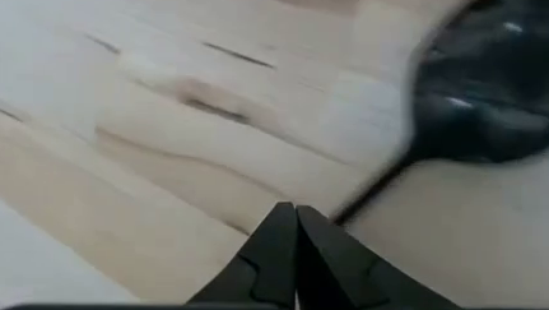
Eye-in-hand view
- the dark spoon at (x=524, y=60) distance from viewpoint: 11.1 centimetres
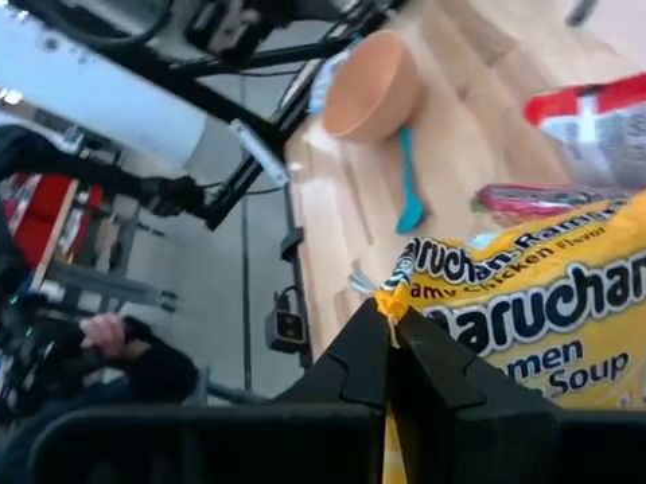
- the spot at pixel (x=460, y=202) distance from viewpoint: 44.7 centimetres
